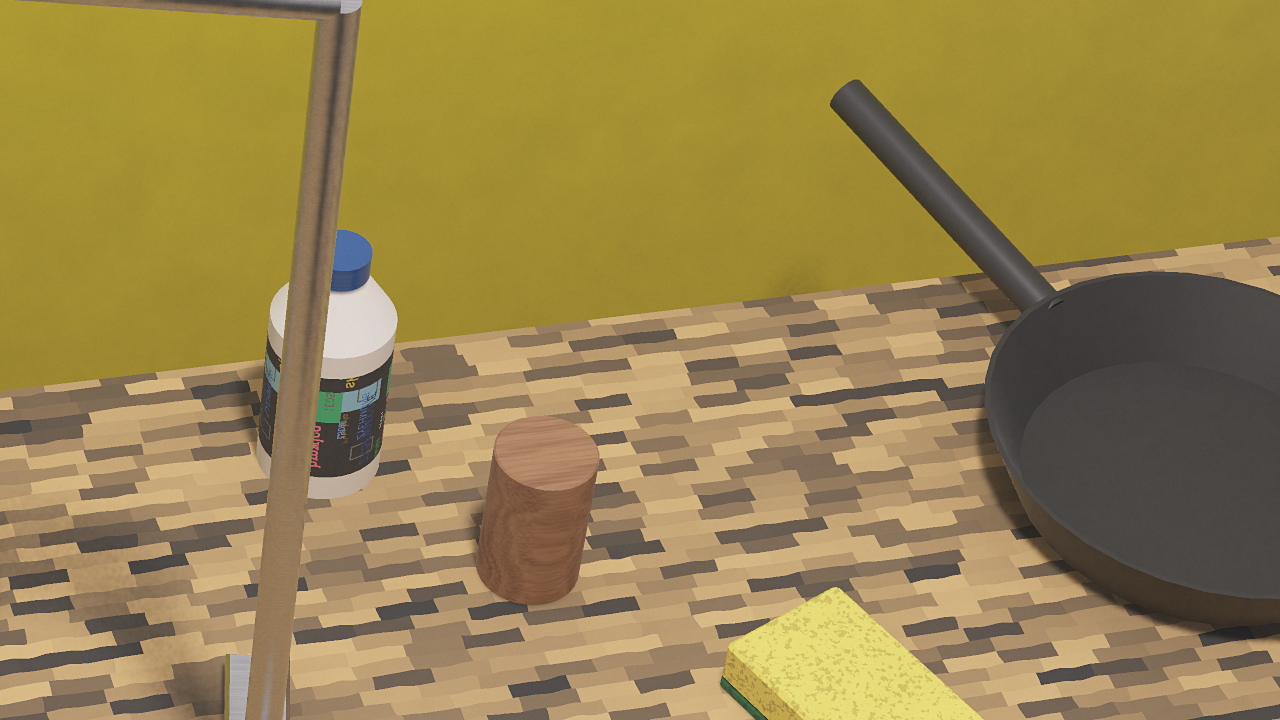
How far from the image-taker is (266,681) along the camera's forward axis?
1.635m

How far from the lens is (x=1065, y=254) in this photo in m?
2.437

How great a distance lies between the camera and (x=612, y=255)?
2.304m

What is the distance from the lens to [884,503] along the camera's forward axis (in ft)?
6.237

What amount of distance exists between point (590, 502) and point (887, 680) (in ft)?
0.539

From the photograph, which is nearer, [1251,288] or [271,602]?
[271,602]

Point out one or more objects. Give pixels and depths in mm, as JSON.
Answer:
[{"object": "cylinder", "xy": [537, 509], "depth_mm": 1769}]

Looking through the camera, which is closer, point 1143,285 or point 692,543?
point 692,543

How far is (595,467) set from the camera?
1775 millimetres

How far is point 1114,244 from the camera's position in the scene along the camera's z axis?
2.446m

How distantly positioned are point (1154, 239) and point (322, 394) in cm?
82.3

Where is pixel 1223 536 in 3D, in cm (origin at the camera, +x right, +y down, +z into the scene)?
(29.8, 9.0, 191.2)

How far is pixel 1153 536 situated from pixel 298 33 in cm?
56.4

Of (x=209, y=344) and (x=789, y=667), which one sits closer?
(x=789, y=667)

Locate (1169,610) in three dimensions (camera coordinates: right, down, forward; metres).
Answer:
(0.263, 0.124, 1.862)

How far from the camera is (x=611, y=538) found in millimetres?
1855

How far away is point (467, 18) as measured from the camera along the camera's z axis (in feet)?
7.005

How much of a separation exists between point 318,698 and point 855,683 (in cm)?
25.2
